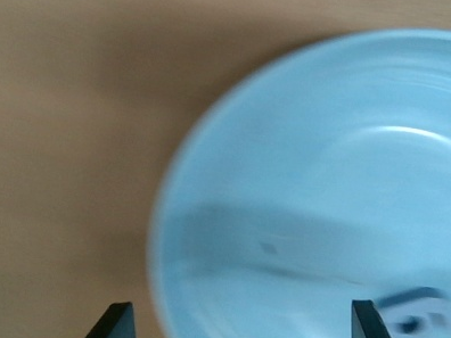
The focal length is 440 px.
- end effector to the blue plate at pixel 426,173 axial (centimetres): 2.8
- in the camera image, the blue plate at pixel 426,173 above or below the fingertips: above
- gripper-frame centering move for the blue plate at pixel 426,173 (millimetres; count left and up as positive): [-77, 49]
